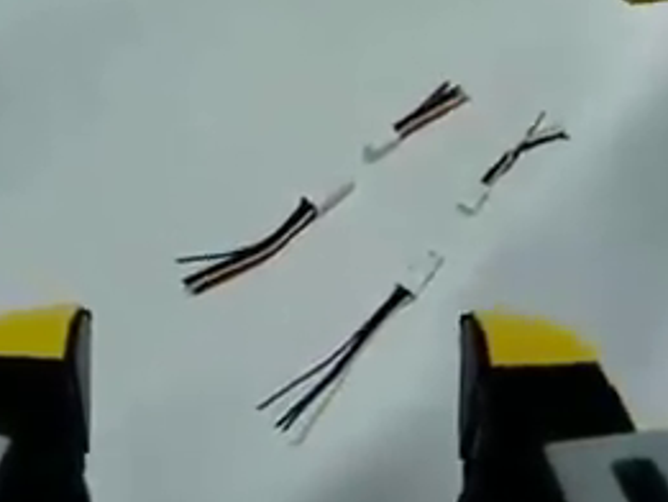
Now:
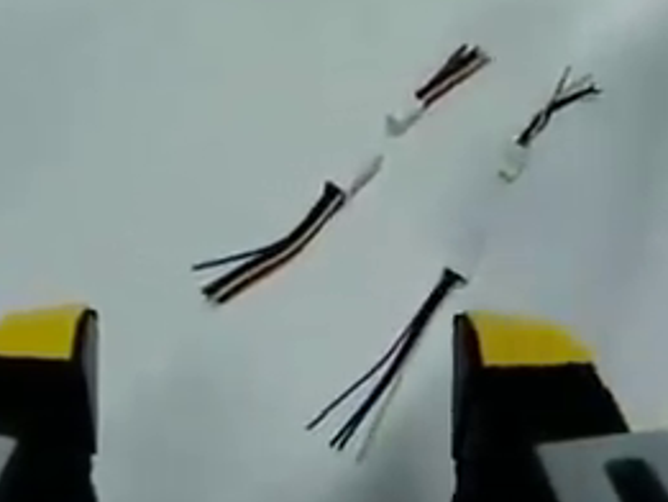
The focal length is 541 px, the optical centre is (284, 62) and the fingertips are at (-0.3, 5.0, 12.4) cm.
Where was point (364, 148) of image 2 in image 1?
[339, 171]
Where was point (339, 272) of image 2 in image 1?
[304, 277]
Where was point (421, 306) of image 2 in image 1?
[371, 315]
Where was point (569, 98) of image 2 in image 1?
[539, 141]
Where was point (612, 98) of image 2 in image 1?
[581, 144]
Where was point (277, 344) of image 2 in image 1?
[243, 334]
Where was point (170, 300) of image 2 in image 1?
[153, 287]
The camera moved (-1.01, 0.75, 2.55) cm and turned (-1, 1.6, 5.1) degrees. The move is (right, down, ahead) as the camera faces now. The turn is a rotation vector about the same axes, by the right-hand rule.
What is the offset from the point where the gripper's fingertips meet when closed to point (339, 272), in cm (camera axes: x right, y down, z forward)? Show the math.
In image 1: (304, 277)
Lens distortion: small
With the camera's turn undone = (304, 277) rotated by (1, -1.6, -5.1) degrees = (307, 264)
Shift in x = 307 - 339 = -32 px
Pixels from centre = 307 - 284 = 23 px
Depth = (focal length * move right - pixels from centre * move ahead) / shift = (541 * (-1.01) - 23 * 2.55) / (-32) = (-546.41 - 58.65) / (-32) = -605.06 / (-32) = 18.9 cm
Right of the camera ≈ 2.0 cm
Down from the camera ≈ 7.8 cm
From the fingertips = (right, down, depth) - fingertips = (2.0, 7.8, 18.9) - (-0.3, 5.0, 12.4) = (2.3, 2.8, 6.5) cm
Would the fingertips close on that exact spot? no
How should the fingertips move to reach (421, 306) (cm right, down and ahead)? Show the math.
In image 1: (371, 315)
Lens distortion: large, but it mostly cancels out here
With the camera's turn undone = (371, 315) rotated by (1, -1.6, -5.1) degrees = (376, 295)
Shift in x = 376 - 421 = -45 px
Pixels from centre = 376 - 284 = 92 px
Depth = (focal length * move right - pixels from centre * move ahead) / shift = (541 * (-1.01) - 92 * 2.55) / (-45) = (-546.41 - 234.6) / (-45) = -781.01 / (-45) = 17.4 cm
Right of the camera ≈ 4.9 cm
Down from the camera ≈ 8.6 cm
From the fingertips = (right, down, depth) - fingertips = (4.9, 8.6, 17.4) - (-0.3, 5.0, 12.4) = (5.2, 3.6, 5.0) cm
Would the fingertips close on that exact spot? no
